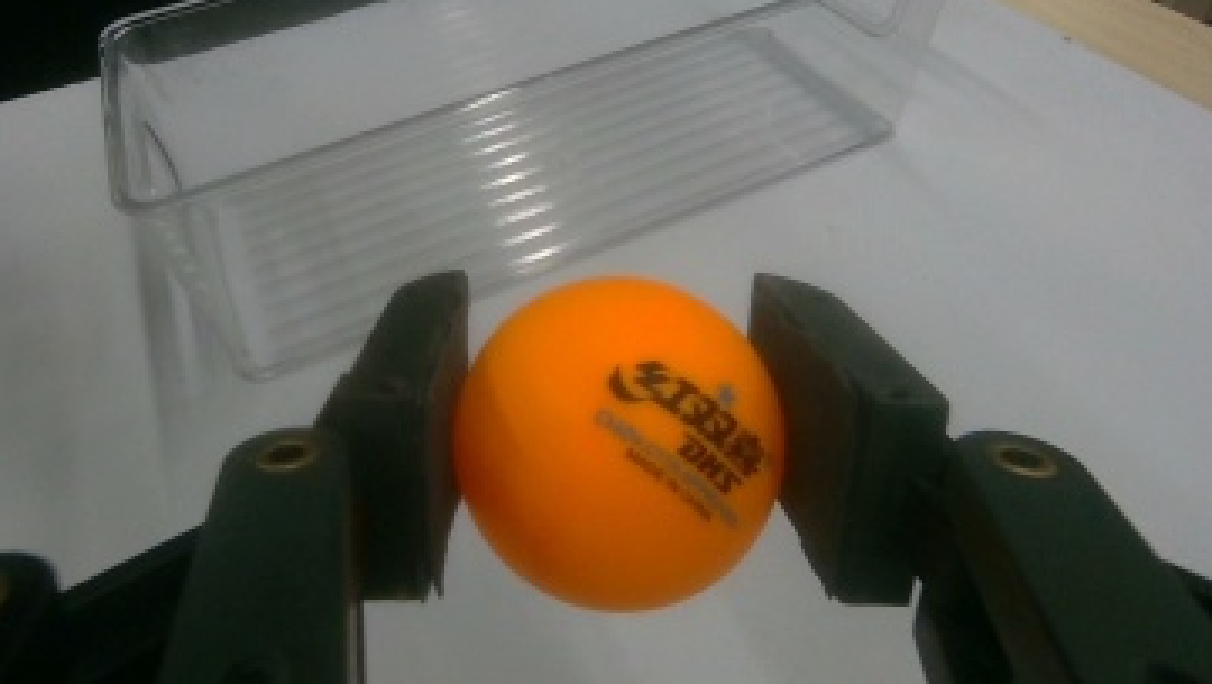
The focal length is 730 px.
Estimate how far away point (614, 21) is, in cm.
30.3
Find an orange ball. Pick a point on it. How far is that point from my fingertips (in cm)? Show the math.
Where the fingertips would meet: at (598, 335), depth ≈ 11.2 cm
Orange ball: at (617, 422), depth ≈ 6.7 cm
Forward = object depth − fingertip depth = 6.7 − 11.2 = -4.5 cm
Right of the fingertips ≈ -0.2 cm
Down from the fingertips ≈ 0.5 cm
Total distance = √(forward² + right² + down²) = √((-4.5)² + (-0.2)² + 0.5²) = 4.5 cm
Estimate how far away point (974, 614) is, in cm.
6.0
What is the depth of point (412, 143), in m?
0.19
